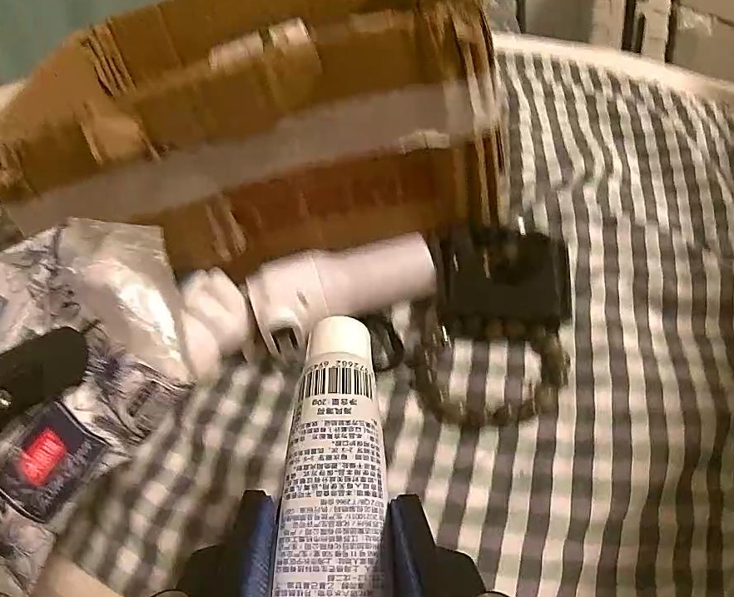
Query: how far away is point column 37, row 355 from the camera in this shot
Round it.
Result: Approximately 5 inches.
Query: How far is point column 37, row 355 away from point column 731, row 259? Round it.
Result: Approximately 14 inches.
Query: Give me the depth of point column 726, row 446. Round it.
Result: Approximately 8 inches.
Query: distance from camera to point column 278, row 116? Round it.
Result: Approximately 8 inches.
